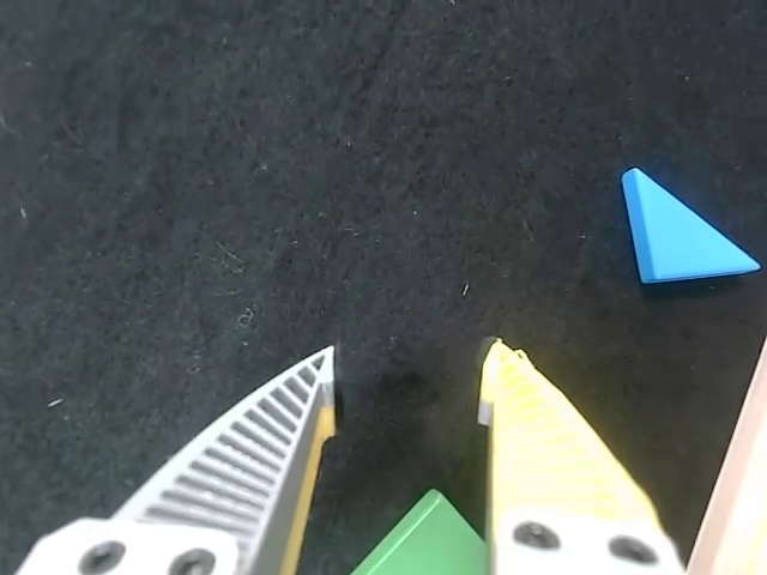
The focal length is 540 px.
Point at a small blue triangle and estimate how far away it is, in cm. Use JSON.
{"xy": [677, 240], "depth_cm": 15.9}
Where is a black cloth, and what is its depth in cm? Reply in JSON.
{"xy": [181, 180], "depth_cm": 15.8}
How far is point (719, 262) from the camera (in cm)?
16.0
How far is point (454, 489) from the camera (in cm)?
15.2
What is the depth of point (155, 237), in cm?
15.5
